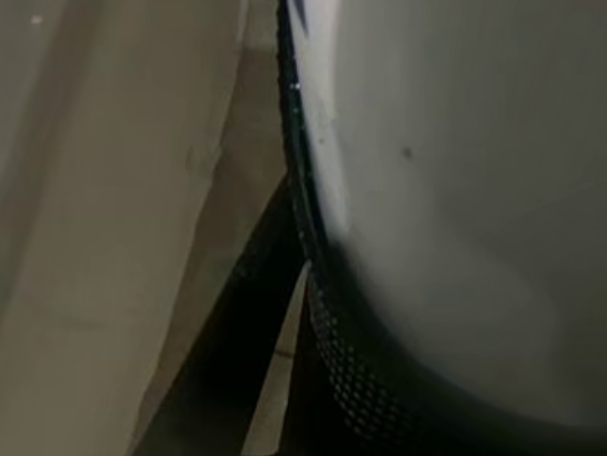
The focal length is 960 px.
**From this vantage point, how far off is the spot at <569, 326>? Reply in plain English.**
Estimated at 6.4 cm.

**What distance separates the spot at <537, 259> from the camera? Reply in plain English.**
Roughly 6.0 cm from the viewpoint.

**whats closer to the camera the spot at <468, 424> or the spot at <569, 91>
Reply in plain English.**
The spot at <569, 91> is nearer.

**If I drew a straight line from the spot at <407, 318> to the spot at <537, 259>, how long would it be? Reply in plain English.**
Somewhere around 1.4 cm.

